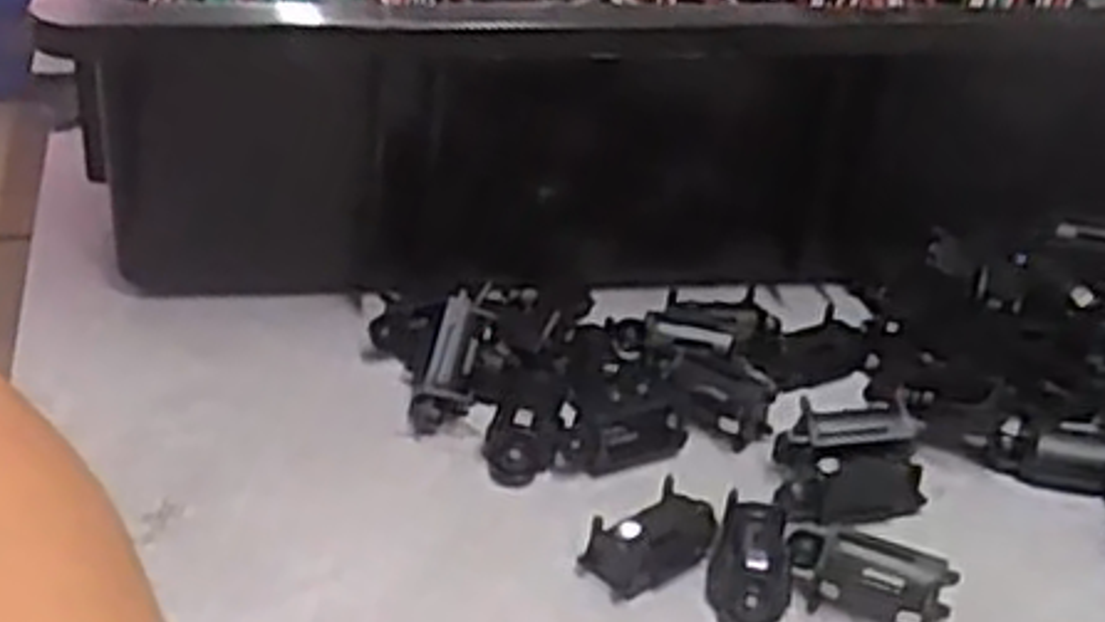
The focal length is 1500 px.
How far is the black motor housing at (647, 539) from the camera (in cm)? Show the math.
Opposite edges: (583, 573), (706, 501)
Physical size ~ 3.3 cm
Size in the image = sqrt((706 - 583)**2 + (573 - 501)**2) = 143 px
Depth = focal length * physical size / size in the image = 1500 * 3.3 / 143 = 34.6 cm
